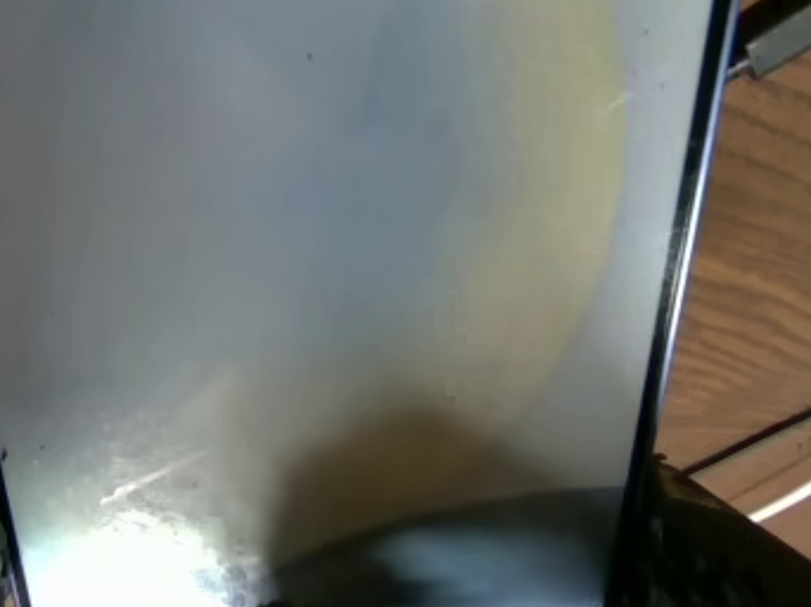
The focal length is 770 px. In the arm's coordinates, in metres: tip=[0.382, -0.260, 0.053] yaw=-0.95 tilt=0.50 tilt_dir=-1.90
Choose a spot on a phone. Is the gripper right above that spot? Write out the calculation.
Phone: at (314, 29)
Spot straight below the gripper: (316, 496)
Offset right in the picture ≈ 0.005 m
Offset up in the picture ≈ 0.055 m
Picture right, in the arm's axes = (cos(yaw), sin(yaw)) = (cos(-0.95), sin(-0.95)) = (0.582, -0.813)
Picture up, in the arm's axes = (-sin(yaw), cos(yaw)) = (0.813, 0.582)
Move = offset right · picture right + offset up · picture up = 0.005 · (0.582, -0.813) + 0.055 · (0.813, 0.582) = (0.048, 0.028) m
Target = tip + move = (0.382, -0.260) + (0.048, 0.028) = (0.430, -0.232) m
Length of the move = √(0.048² + 0.028²) = 0.056 m
Lined up (within 0.02 m)? 0.056 ≥ 0.02, so no
